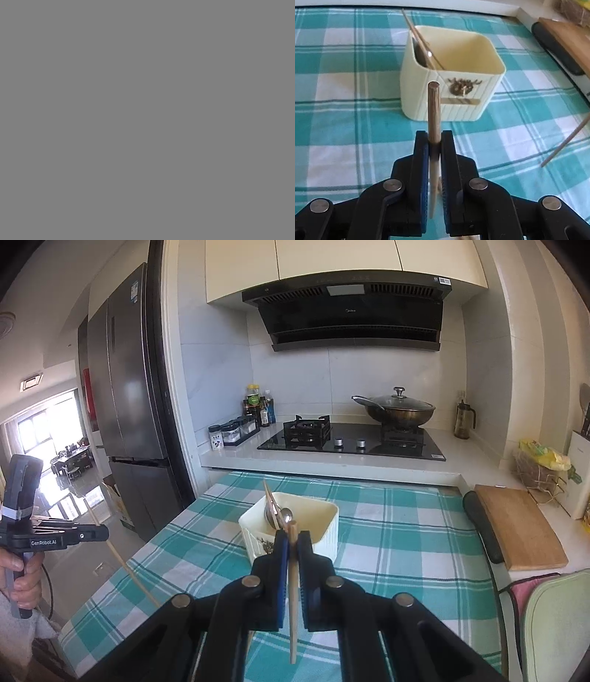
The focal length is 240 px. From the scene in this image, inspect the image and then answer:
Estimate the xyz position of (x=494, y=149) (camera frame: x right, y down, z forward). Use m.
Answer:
(0.098, 0.058, 0.440)

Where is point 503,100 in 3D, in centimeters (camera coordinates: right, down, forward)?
(14.0, -4.2, 53.1)

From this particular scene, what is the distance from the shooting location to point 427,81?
35.6cm

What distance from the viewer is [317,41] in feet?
1.61

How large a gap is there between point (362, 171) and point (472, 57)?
0.30 meters

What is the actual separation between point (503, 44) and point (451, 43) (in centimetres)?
31.4

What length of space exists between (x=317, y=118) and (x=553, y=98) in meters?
0.56

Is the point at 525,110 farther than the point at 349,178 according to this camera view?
Yes

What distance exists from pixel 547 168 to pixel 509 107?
0.537ft

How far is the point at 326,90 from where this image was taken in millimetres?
416

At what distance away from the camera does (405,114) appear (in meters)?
0.43

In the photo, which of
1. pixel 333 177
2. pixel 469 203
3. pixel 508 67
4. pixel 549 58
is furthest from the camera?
pixel 549 58

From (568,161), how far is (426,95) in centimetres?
34.2

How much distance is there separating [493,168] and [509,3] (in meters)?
0.67

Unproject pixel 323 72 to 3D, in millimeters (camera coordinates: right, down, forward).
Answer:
(-247, -92, 442)

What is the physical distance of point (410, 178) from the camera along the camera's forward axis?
8.4 centimetres

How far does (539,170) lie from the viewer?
43.2cm

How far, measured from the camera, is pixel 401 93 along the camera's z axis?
1.439ft

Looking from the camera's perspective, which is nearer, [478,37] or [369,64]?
[478,37]

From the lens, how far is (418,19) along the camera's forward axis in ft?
2.15

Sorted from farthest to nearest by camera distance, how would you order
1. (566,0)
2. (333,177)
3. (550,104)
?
(566,0)
(550,104)
(333,177)

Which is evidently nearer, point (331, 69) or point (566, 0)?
point (331, 69)

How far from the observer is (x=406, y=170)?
8.8cm
